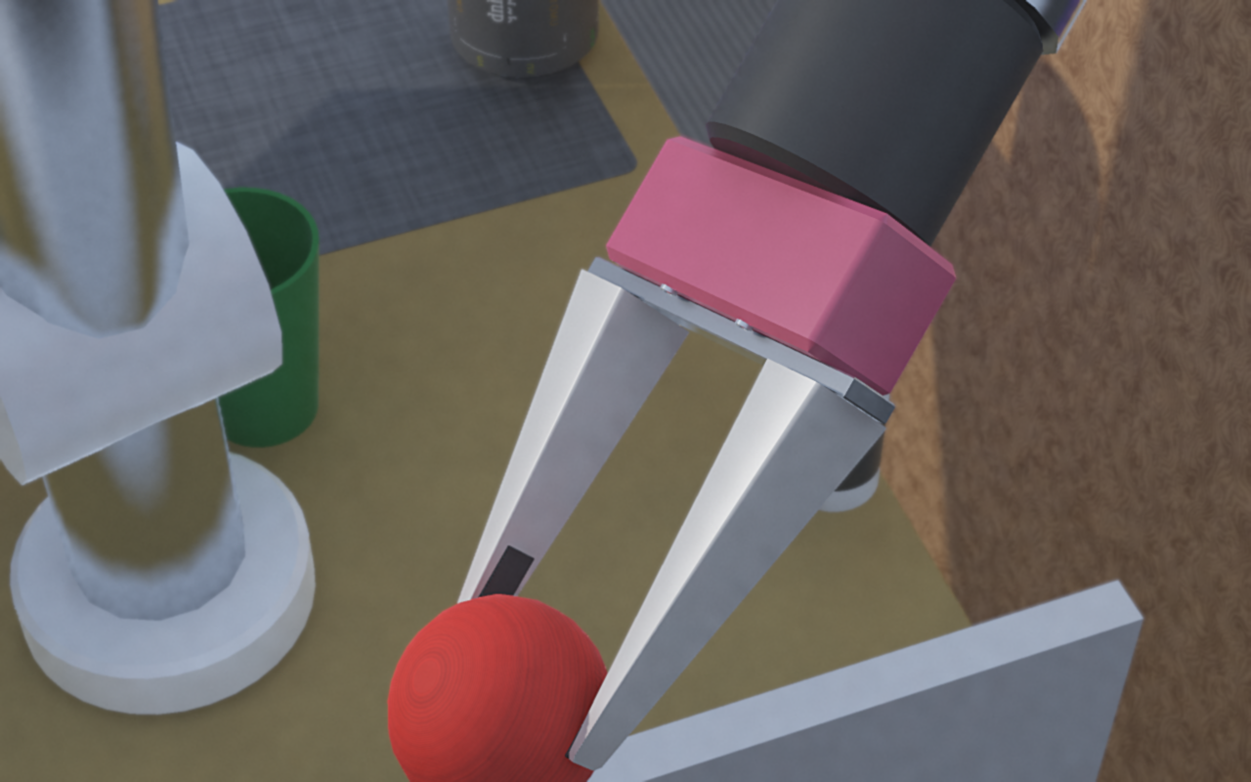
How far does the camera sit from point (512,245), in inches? approximately 46.0 inches
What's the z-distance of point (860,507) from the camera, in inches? approximately 41.3 inches
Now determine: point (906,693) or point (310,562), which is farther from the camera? point (310,562)
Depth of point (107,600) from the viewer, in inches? approximately 37.6 inches
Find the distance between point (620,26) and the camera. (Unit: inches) approximately 92.9 inches
